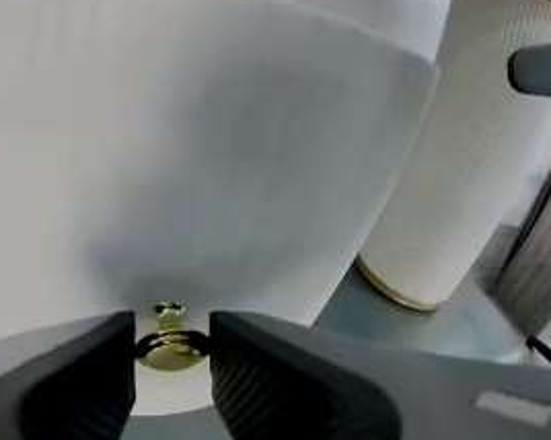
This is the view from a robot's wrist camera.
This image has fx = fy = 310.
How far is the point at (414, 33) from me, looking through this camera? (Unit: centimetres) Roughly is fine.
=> 85 centimetres
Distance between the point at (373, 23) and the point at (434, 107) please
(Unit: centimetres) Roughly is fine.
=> 34 centimetres
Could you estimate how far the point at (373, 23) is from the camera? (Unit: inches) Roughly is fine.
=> 32 inches
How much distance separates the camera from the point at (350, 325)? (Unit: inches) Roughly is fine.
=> 28 inches
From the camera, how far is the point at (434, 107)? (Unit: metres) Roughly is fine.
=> 0.67 metres
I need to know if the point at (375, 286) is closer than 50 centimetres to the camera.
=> no
